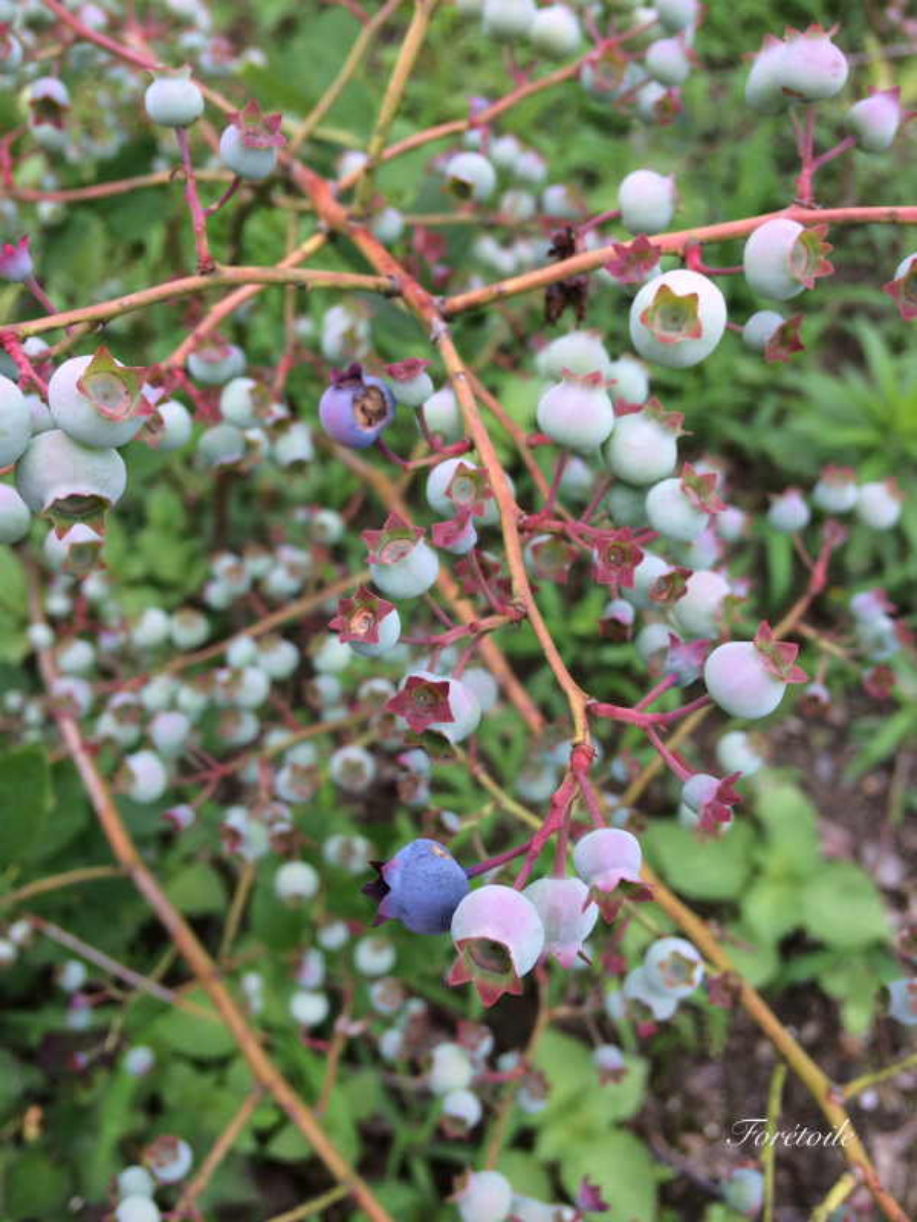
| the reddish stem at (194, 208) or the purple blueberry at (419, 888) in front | The purple blueberry. |
